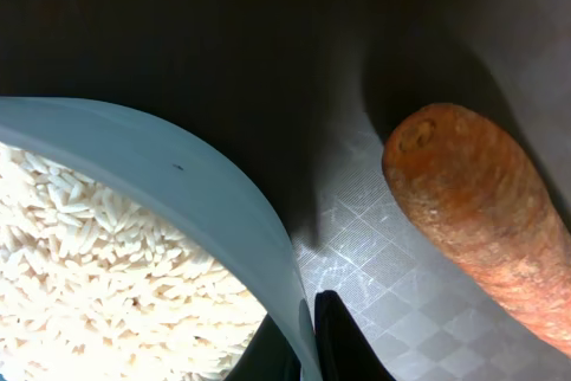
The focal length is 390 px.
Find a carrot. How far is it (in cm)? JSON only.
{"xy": [465, 183], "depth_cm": 6.8}
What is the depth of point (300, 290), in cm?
9.0
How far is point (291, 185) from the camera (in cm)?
9.8
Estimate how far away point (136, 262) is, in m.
0.09
